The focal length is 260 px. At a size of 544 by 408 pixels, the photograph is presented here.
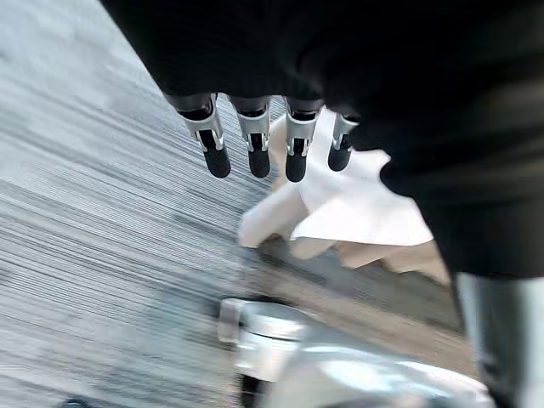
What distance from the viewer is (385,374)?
203mm

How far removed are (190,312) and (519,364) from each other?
0.537 m

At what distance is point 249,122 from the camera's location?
0.499ft

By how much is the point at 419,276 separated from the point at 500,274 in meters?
0.673

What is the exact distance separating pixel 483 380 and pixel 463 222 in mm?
61

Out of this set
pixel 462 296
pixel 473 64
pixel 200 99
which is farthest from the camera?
pixel 200 99

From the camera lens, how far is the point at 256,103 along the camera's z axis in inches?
4.68

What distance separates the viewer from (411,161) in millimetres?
61

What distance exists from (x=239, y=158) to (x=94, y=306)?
408 mm

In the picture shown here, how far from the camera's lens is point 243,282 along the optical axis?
0.559 metres

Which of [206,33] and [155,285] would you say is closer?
[206,33]

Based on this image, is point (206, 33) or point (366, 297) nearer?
point (206, 33)

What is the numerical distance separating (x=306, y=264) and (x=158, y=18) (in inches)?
22.72

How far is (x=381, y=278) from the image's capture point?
0.634 meters

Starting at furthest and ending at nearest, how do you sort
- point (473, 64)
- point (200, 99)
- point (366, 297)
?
point (366, 297)
point (200, 99)
point (473, 64)

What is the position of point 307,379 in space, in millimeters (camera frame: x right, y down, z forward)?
(26, 153, 236)

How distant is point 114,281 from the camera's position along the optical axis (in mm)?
493

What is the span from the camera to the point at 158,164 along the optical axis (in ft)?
1.766

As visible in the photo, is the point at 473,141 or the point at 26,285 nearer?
the point at 473,141

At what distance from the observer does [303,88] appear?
78mm

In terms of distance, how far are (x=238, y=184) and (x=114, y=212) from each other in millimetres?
253

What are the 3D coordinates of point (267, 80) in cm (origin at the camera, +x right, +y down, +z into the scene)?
(-0.3, -3.7, 7.3)

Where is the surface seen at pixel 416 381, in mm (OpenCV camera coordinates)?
(100, 123, 187)
